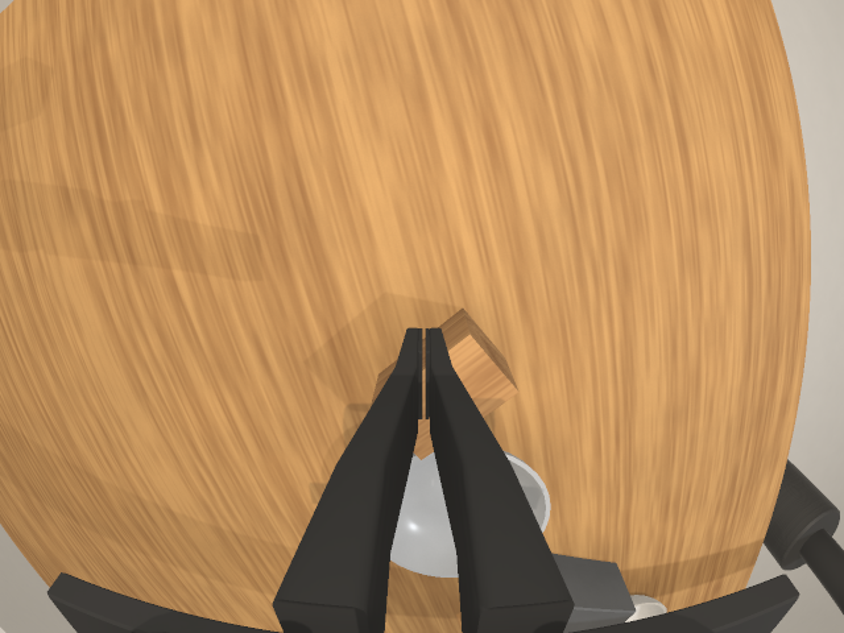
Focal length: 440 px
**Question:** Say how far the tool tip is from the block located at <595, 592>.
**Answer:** 25.7 cm

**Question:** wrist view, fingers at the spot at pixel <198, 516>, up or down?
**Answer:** Down

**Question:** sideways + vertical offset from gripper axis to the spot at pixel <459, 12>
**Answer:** 1.8 cm right; 15.2 cm up

